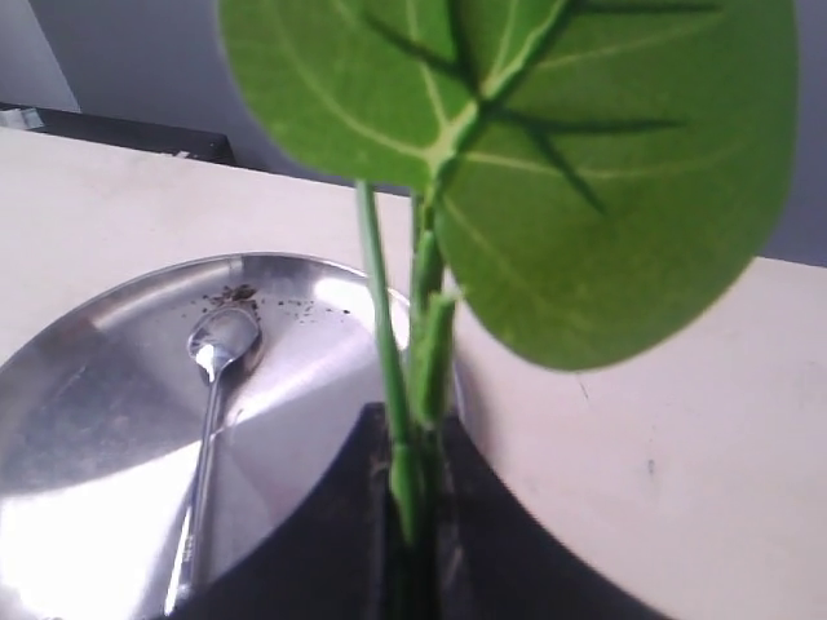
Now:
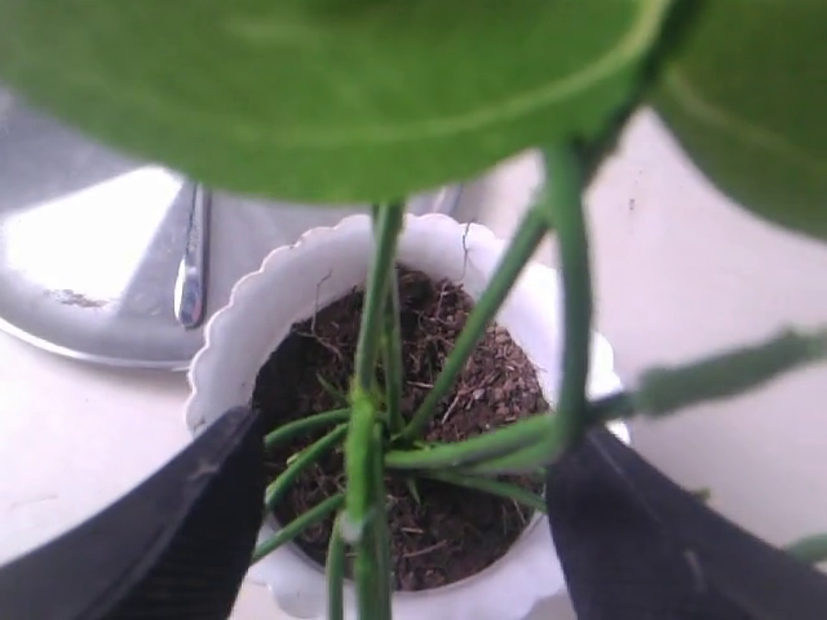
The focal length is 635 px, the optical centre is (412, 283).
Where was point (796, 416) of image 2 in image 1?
out of view
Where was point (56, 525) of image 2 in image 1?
out of view
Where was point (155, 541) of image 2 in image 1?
on the gripper
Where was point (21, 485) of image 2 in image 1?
out of view
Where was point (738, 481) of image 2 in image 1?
out of view
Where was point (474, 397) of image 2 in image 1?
out of view
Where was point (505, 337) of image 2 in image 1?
out of view
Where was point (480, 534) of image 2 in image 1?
out of view
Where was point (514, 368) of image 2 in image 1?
out of view
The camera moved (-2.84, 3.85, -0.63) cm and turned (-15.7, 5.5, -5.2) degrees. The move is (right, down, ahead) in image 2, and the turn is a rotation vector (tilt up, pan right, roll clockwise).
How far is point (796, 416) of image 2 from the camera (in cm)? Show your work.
In image 1: out of view, so can't triangulate
Estimated depth ≈ 26.1 cm
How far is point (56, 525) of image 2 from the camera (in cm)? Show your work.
In image 1: out of view, so can't triangulate
Estimated depth ≈ 22.4 cm
